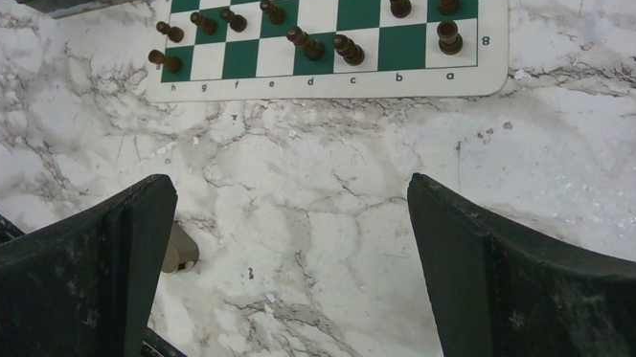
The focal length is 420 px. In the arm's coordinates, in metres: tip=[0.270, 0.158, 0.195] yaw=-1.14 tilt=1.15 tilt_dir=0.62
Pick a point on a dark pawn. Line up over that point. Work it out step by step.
Dark pawn: pixel (311, 46)
Spot straight below the gripper: (394, 206)
Error right in the image ≈ -0.054 m
Error up in the image ≈ 0.128 m
Image right, in the arm's axes = (cos(yaw), sin(yaw)) = (cos(-1.14), sin(-1.14)) = (0.418, -0.909)
Image up, in the arm's axes = (-sin(yaw), cos(yaw)) = (0.909, 0.418)
Move = error right * image right + error up * image up = -0.054 * (0.418, -0.909) + 0.128 * (0.909, 0.418) = (0.094, 0.103) m
Target = tip + move = (0.270, 0.158) + (0.094, 0.103) = (0.364, 0.261) m
Length of the move = sqrt(0.094^2 + 0.103^2) = 0.139 m
Lined up to begin with (within 0.02 m)? 0.139 >= 0.02, so no
